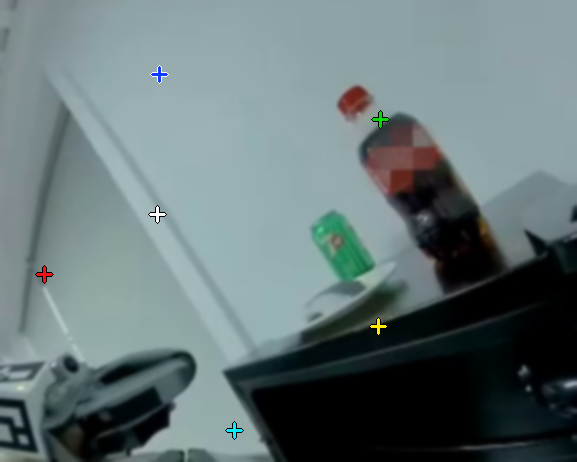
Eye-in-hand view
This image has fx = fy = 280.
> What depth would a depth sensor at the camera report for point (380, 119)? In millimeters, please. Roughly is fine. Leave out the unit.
251
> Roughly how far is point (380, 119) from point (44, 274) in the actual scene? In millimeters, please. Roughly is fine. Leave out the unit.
2449
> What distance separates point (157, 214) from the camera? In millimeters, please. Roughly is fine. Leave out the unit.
811
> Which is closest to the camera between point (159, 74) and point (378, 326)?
point (378, 326)
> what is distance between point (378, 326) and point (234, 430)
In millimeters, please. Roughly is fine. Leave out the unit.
1199
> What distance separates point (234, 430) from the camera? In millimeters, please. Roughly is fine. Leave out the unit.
1042
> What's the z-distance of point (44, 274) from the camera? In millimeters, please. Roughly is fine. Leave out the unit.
1686
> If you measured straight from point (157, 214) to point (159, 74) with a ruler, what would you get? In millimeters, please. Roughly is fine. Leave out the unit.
412
